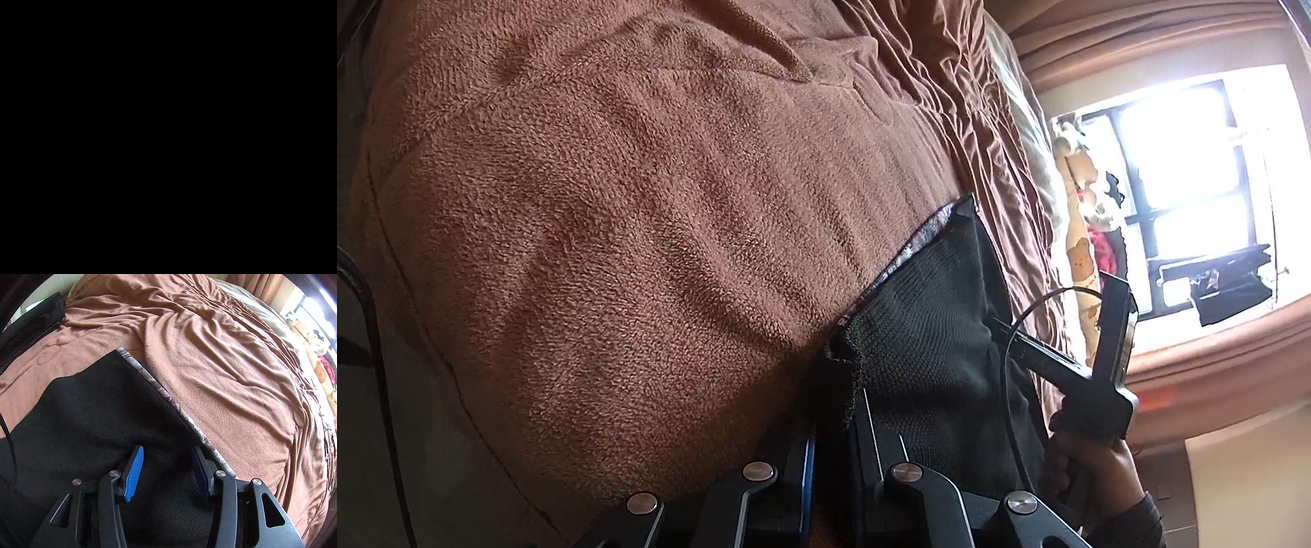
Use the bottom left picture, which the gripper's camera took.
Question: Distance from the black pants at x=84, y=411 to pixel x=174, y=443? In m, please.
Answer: Estimated: 0.103 metres.

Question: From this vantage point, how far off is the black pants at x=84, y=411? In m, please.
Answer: Roughly 0.125 metres.

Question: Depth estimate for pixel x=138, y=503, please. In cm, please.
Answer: Close to 10.2 centimetres.

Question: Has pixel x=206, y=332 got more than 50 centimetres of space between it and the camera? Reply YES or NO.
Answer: NO

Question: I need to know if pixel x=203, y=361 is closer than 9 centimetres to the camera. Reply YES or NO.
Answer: NO

